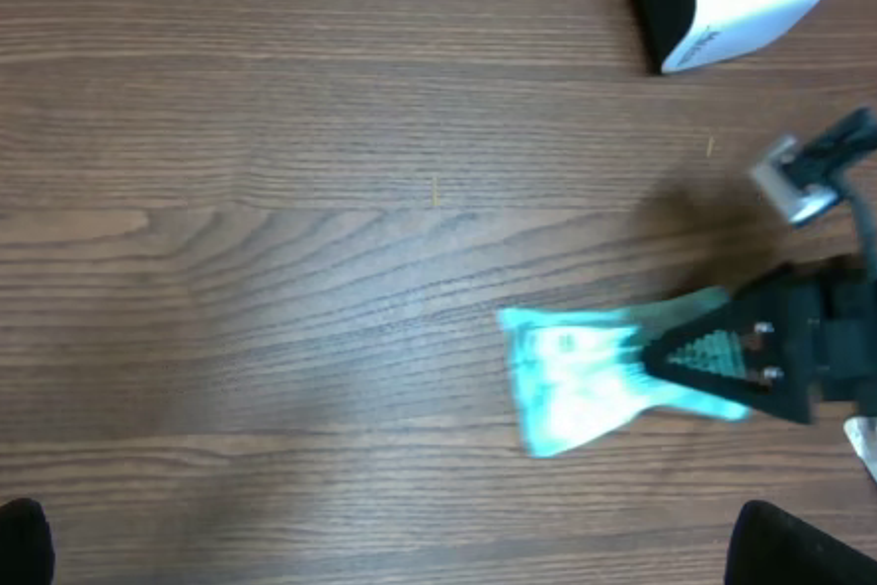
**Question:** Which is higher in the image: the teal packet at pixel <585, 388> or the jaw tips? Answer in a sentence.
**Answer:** The teal packet at pixel <585, 388> is higher in the image.

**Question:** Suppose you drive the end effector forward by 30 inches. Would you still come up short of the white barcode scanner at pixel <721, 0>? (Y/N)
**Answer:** N

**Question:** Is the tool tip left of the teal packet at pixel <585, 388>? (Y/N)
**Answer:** Y

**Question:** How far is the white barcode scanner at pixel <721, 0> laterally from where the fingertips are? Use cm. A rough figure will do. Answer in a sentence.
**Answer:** The left/right gap between the gripper fingers and the white barcode scanner at pixel <721, 0> measures 19 centimetres to the right.

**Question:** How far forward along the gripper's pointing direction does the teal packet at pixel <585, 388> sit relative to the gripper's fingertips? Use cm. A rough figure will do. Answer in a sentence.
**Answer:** Along the tool axis, the teal packet at pixel <585, 388> sits beyond the tool tip by 25 centimetres.

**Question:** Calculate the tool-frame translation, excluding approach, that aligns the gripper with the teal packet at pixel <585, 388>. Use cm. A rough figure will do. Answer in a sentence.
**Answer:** The in-plane displacement from the gripper axis to the teal packet at pixel <585, 388> amounts to 12 centimetres to the right and 14 centimetres down.

